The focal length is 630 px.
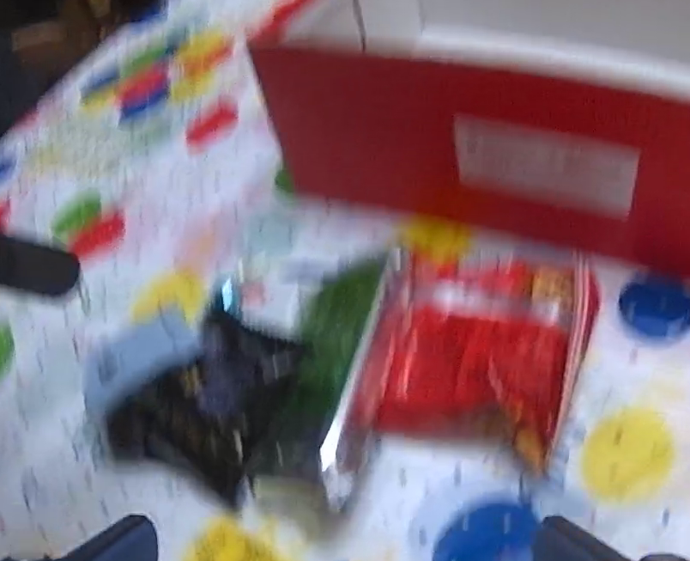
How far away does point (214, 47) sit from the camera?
21.02 inches

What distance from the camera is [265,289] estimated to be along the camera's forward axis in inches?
12.13

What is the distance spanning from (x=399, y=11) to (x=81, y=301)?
289mm

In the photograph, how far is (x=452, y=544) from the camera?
0.740 feet

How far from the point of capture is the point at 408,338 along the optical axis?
0.260m

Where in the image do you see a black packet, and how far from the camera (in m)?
(209,399), 0.252 m

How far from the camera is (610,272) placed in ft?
0.963

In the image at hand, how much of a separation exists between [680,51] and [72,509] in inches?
18.47

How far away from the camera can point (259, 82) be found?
30.6 cm

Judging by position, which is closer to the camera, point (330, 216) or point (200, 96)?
point (330, 216)

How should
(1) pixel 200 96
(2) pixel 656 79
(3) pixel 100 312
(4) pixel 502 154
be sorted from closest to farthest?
(4) pixel 502 154, (3) pixel 100 312, (2) pixel 656 79, (1) pixel 200 96

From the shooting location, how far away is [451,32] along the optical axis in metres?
0.465

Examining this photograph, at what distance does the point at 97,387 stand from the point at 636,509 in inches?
9.10

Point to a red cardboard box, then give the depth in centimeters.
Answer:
(570,167), 26.2 centimeters

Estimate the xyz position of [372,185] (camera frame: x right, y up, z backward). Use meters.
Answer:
(0.014, 0.049, -0.332)

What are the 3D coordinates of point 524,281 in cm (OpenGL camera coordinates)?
(7.6, 0.1, -26.3)

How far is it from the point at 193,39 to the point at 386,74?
0.355m

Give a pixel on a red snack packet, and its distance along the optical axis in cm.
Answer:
(475, 356), 24.3 cm

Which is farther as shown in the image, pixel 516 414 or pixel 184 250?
pixel 184 250

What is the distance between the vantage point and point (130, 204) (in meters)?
0.406
